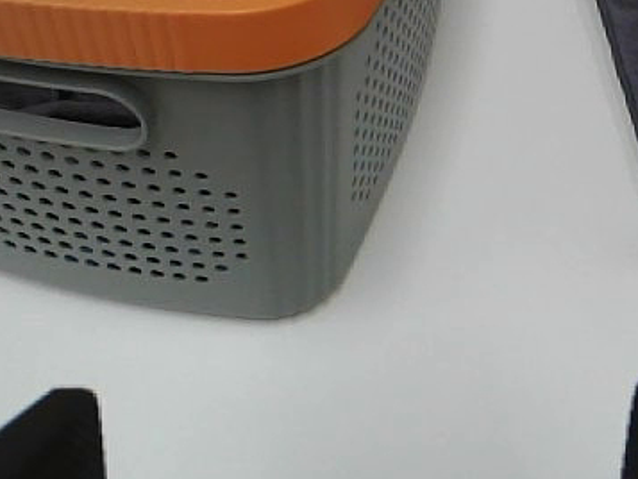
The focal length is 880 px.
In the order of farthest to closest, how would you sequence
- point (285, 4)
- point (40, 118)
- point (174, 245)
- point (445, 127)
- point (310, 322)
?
point (445, 127) > point (310, 322) > point (174, 245) > point (40, 118) > point (285, 4)

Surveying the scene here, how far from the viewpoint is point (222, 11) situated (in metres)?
0.267

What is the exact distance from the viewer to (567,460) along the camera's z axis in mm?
378

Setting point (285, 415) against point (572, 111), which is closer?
point (285, 415)

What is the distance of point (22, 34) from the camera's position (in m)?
0.284

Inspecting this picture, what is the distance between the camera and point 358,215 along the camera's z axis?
424 mm

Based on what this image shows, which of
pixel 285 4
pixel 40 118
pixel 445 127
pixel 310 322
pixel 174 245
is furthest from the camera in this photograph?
pixel 445 127

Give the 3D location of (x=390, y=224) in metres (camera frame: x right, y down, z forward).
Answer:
(0.038, -0.008, 0.466)

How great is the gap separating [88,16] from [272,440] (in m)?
0.201

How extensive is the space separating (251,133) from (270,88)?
0.023m

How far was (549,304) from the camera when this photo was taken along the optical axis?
42.9 centimetres

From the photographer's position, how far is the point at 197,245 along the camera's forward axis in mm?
378

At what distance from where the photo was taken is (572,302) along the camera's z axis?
429mm

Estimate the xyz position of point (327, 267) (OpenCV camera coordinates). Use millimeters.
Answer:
(4, 13, 409)

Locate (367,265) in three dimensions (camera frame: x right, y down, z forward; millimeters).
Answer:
(25, 13, 449)

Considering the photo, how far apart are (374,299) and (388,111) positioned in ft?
0.304

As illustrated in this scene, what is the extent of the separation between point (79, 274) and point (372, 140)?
15.2 centimetres

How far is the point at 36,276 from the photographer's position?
0.441 meters

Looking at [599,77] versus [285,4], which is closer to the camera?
[285,4]

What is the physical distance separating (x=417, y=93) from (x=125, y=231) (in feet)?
0.632

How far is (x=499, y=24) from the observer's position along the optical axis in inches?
22.42

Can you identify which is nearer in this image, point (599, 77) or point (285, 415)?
point (285, 415)

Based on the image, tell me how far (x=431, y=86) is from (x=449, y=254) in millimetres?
131
